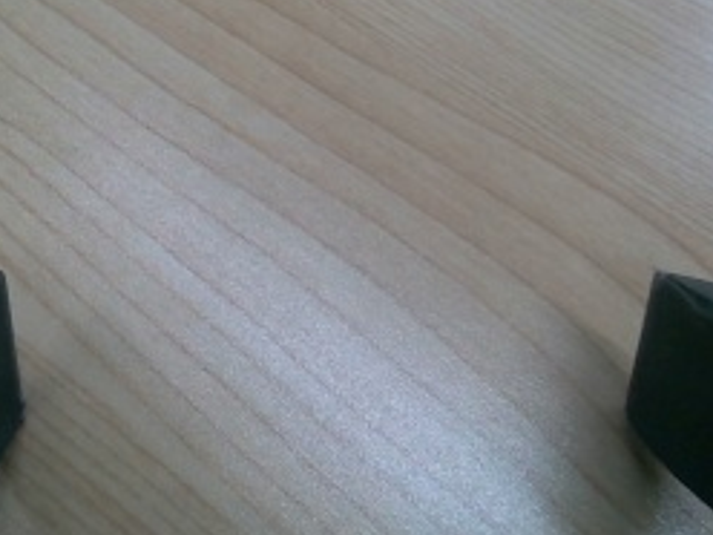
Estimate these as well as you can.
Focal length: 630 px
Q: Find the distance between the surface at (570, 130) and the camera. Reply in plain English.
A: Roughly 127 millimetres from the viewpoint.
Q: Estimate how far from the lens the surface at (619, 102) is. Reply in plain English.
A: Close to 131 millimetres.
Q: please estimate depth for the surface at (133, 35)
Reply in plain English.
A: Around 125 millimetres.
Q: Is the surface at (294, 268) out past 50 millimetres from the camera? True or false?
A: True.
